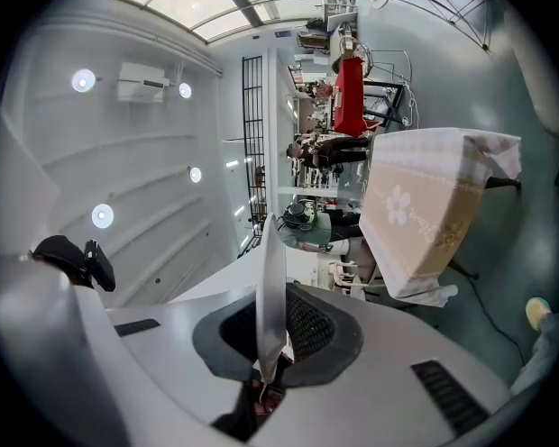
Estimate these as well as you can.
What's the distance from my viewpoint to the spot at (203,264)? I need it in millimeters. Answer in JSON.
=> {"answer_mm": 6551}
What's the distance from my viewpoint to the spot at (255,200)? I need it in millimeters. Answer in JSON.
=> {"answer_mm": 6149}
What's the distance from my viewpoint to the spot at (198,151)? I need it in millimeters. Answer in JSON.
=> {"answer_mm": 5110}
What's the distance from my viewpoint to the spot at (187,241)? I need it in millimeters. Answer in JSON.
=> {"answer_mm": 5428}
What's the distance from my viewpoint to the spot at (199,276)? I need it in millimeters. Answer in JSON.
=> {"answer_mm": 6340}
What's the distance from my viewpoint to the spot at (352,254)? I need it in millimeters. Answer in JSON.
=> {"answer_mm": 2623}
